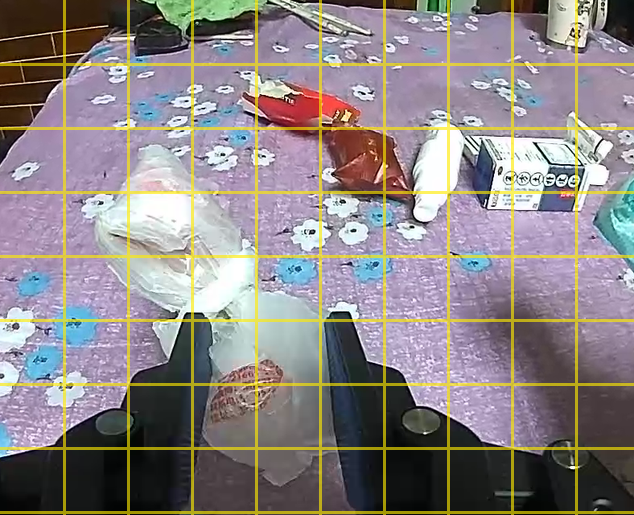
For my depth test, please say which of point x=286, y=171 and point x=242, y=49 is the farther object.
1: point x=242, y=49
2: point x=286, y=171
1

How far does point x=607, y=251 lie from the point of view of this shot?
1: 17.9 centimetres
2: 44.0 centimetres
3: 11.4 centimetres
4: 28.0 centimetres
4

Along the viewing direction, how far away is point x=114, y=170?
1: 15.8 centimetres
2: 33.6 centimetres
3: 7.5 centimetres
2

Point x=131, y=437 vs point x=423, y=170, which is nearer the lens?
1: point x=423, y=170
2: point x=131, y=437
2

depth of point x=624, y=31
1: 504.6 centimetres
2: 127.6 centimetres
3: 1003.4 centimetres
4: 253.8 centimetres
4

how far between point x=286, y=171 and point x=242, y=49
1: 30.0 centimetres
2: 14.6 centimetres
1

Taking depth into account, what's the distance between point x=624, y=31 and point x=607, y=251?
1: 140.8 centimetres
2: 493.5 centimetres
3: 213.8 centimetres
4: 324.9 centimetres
4

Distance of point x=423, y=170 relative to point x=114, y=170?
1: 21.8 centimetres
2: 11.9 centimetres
1

